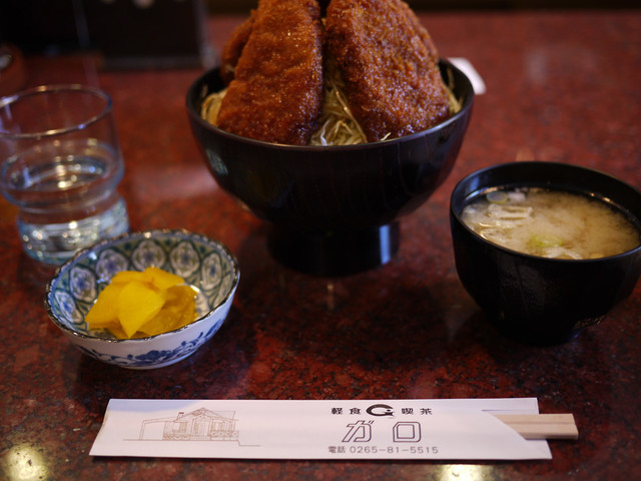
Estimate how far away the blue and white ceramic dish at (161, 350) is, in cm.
29.3
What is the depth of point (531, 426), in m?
0.232
